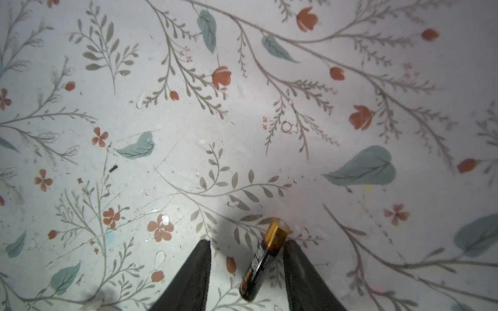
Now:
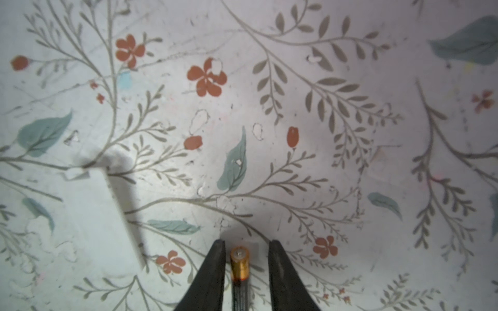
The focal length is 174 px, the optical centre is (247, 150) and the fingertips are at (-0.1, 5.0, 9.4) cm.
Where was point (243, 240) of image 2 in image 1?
out of view
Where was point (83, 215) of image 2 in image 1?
out of view
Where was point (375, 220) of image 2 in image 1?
out of view
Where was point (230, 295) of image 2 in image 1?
out of view
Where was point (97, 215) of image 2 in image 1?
out of view
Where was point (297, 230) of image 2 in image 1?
out of view
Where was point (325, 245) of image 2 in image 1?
out of view
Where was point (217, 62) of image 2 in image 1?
[166, 217]
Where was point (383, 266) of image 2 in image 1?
out of view
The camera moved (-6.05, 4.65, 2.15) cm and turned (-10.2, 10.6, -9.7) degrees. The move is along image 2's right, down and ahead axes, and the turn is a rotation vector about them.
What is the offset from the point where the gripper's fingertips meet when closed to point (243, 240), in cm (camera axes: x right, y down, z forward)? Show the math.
Match in image 1: out of view, so can't triangulate
Depth ≈ 9.7 cm
Right of the camera ≈ -0.2 cm
Down from the camera ≈ 4.7 cm
Offset = (right, down, depth) - fingertips = (-0.2, 4.7, 9.7) - (-0.1, 5.0, 9.4) = (-0.1, -0.3, 0.3) cm
Would the fingertips close on that exact spot? yes
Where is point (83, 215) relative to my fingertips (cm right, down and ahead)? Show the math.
Match in image 1: out of view, so can't triangulate
Depth ≈ 8.3 cm
Right of the camera ≈ -7.9 cm
Down from the camera ≈ 2.9 cm
Offset = (right, down, depth) - fingertips = (-7.9, 2.9, 8.3) - (-0.1, 5.0, 9.4) = (-7.8, -2.1, -1.1) cm
Would the fingertips close on that exact spot? no
